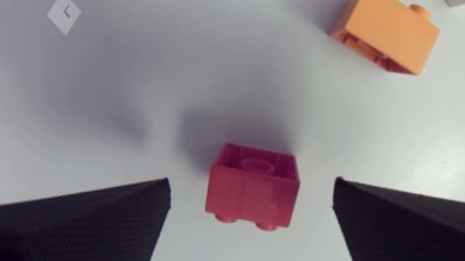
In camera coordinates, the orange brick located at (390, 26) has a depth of 10 centimeters.
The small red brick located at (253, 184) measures 3 centimeters across.
